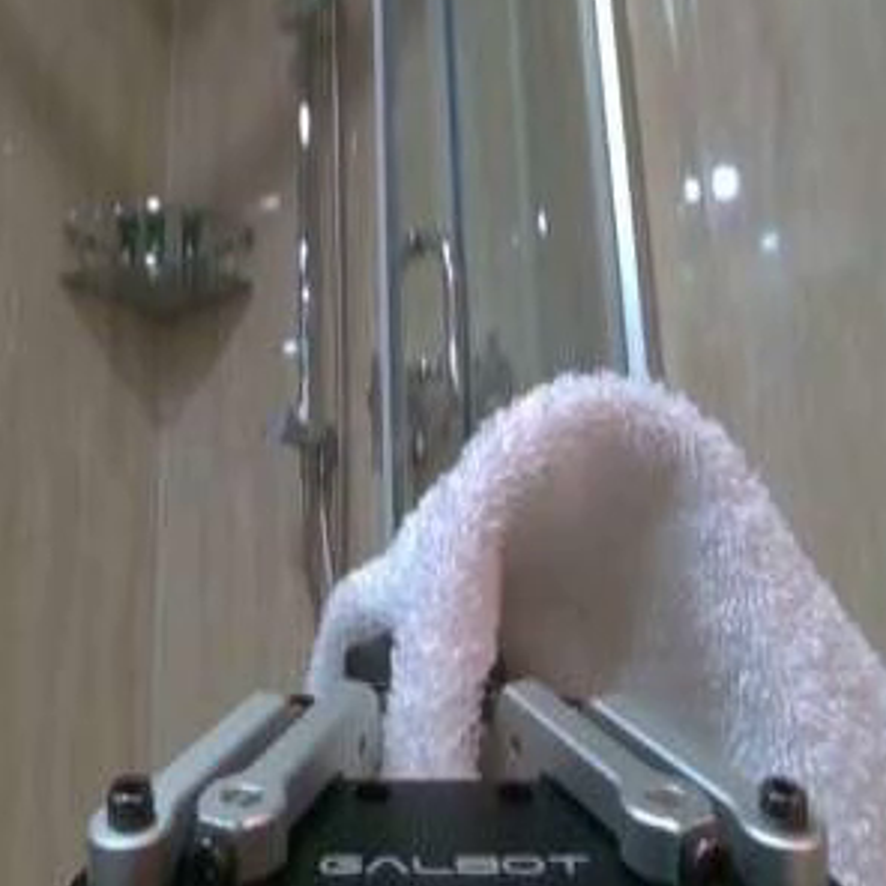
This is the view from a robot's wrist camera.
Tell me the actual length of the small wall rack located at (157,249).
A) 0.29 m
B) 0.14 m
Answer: A
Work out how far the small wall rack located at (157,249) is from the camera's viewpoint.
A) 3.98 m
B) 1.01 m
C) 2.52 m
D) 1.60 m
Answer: D
